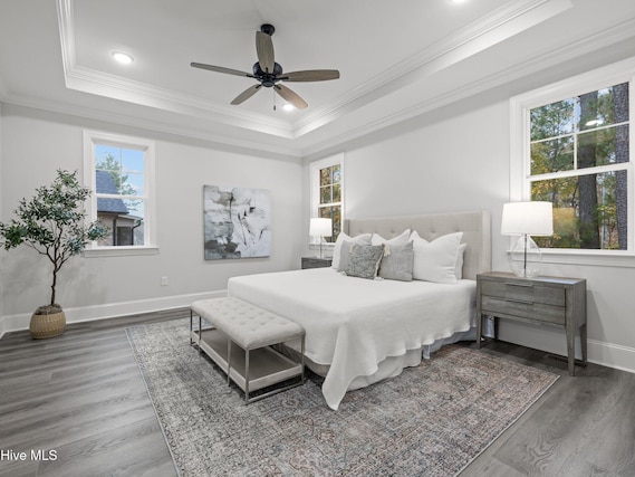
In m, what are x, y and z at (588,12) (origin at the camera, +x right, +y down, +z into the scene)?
(1.98, -1.65, 2.34)

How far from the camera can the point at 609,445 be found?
5.43 ft

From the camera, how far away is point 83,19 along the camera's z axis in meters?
2.60

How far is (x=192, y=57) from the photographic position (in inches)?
126

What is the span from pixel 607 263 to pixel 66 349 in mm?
4805

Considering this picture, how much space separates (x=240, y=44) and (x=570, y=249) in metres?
3.55

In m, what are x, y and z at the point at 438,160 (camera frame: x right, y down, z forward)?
(1.44, -0.94, 3.81)

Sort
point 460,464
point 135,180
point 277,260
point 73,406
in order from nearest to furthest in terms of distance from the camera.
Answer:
point 460,464
point 73,406
point 135,180
point 277,260

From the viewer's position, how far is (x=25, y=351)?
289cm

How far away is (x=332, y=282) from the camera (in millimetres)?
3153

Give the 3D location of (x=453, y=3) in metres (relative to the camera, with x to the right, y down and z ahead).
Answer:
(1.05, -1.81, 2.46)

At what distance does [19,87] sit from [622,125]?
5.76 metres

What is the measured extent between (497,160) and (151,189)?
4328 mm

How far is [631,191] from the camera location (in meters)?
2.51

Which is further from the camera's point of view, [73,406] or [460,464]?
[73,406]

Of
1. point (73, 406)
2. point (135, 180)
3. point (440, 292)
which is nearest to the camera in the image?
point (73, 406)

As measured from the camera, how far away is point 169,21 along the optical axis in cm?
266

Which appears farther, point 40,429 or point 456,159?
point 456,159

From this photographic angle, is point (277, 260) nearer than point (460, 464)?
No

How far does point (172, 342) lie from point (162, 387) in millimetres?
954

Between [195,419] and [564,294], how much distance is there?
2.76 metres

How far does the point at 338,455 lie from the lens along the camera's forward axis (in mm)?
1554

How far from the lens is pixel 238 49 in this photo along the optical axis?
3080 mm
